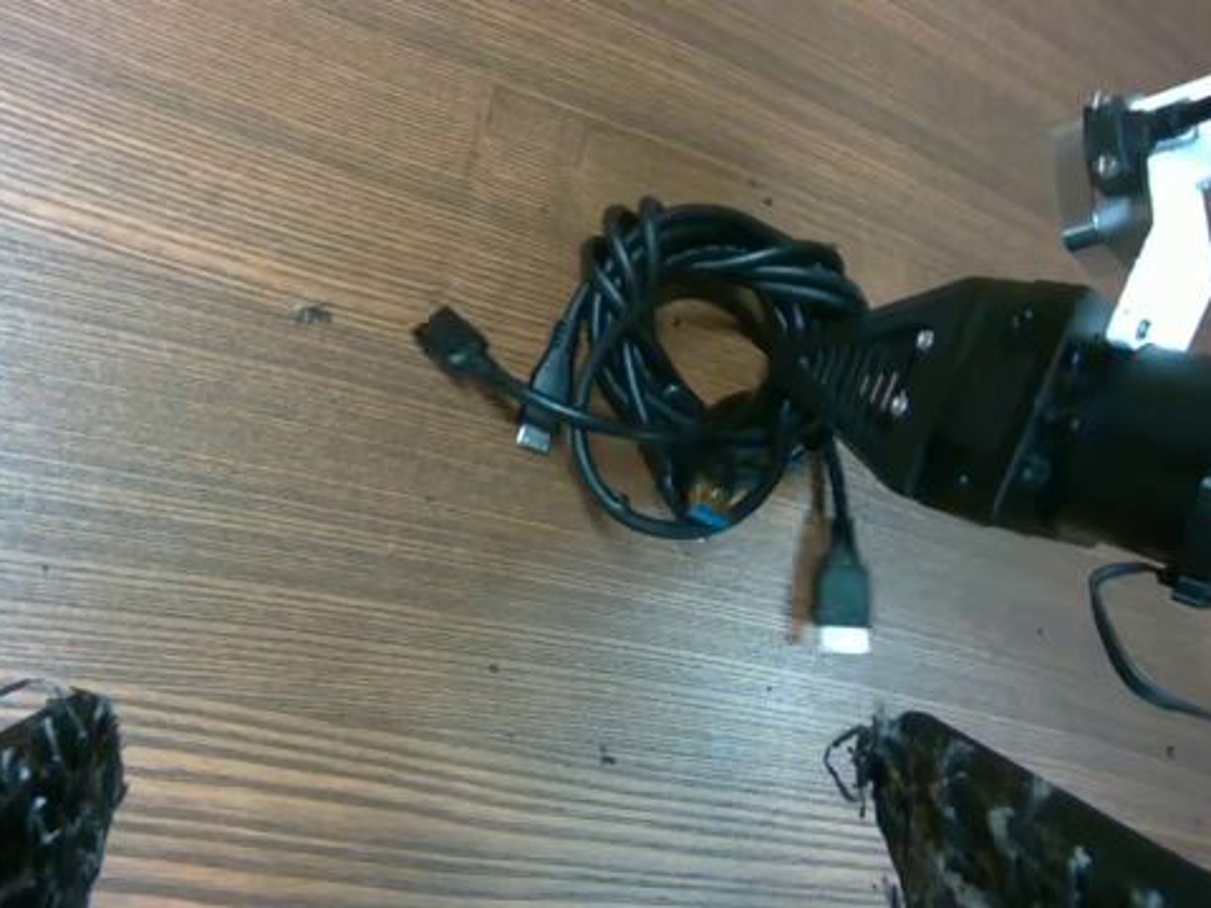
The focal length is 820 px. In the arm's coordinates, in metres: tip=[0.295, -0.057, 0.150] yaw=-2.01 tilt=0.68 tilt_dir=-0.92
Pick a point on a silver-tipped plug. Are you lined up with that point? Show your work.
Silver-tipped plug: at (843, 609)
Going straight down, the gripper lands at: (314, 631)
Offset right in the picture ≈ 0.205 m
Offset up in the picture ≈ 0.006 m
Picture right, in the arm's axes = (cos(yaw), sin(yaw)) = (cos(-2.01), sin(-2.01)) = (-0.425, -0.905)
Picture up, in the arm's axes = (-sin(yaw), cos(yaw)) = (0.905, -0.425)
Move = offset right * picture right + offset up * picture up = 0.205 * (-0.425, -0.905) + 0.006 * (0.905, -0.425) = (-0.082, -0.188) m
Target = tip + move = (0.295, -0.057) + (-0.082, -0.188) = (0.213, -0.245) m
Distance to move = sqrt((-0.082)^2 + (-0.188)^2) = 0.205 m
Lined up (within 0.02 m)? 0.205 >= 0.02, so no
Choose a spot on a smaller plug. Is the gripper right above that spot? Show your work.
Smaller plug: at (455, 339)
Going straight down, the gripper lands at: (314, 631)
Offset right in the picture ≈ 0.041 m
Offset up in the picture ≈ 0.094 m
Picture right, in the arm's axes = (cos(yaw), sin(yaw)) = (cos(-2.01), sin(-2.01)) = (-0.425, -0.905)
Picture up, in the arm's axes = (-sin(yaw), cos(yaw)) = (0.905, -0.425)
Move = offset right * picture right + offset up * picture up = 0.041 * (-0.425, -0.905) + 0.094 * (0.905, -0.425) = (0.068, -0.077) m
Target = tip + move = (0.295, -0.057) + (0.068, -0.077) = (0.363, -0.134) m
Distance to move = sqrt(0.068^2 + (-0.077)^2) = 0.103 m
Lined up (within 0.02 m)? 0.103 >= 0.02, so no
